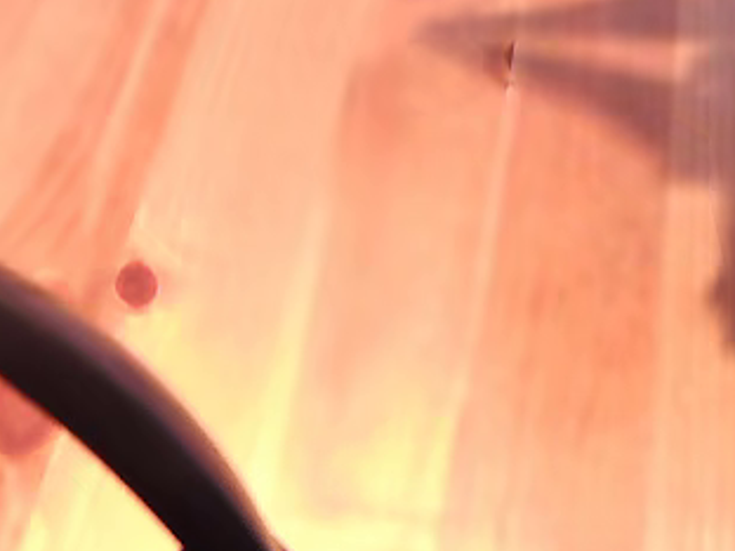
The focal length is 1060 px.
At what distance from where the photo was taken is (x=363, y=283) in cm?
27.9

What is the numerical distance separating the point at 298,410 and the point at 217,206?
0.066 metres

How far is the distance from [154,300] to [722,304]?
0.478ft

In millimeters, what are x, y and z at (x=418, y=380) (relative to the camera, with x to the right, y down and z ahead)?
(13, 26, 264)

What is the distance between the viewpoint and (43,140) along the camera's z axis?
0.298m

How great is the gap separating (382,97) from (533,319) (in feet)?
0.271

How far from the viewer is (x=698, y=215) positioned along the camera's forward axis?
0.986 ft

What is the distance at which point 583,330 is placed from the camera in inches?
10.89

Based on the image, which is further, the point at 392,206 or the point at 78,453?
the point at 392,206

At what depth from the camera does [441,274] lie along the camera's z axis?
28.3cm

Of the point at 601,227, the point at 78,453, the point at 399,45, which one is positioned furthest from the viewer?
the point at 399,45

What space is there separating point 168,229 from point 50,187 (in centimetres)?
3.6

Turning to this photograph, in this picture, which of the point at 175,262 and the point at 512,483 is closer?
the point at 512,483

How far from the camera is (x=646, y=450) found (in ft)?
0.849

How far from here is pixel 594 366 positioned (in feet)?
0.889

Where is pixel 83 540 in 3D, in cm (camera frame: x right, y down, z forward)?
(-6.4, 6.0, 23.3)

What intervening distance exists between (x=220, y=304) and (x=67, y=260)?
4.3cm

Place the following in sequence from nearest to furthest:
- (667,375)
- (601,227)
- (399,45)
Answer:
(667,375) < (601,227) < (399,45)

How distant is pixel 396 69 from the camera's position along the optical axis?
0.323 meters

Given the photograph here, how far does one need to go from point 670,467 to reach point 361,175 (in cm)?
11.2

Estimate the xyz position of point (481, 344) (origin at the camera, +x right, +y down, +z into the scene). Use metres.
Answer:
(0.029, 0.018, 0.272)

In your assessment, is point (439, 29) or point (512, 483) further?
point (439, 29)

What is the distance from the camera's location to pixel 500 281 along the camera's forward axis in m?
0.283
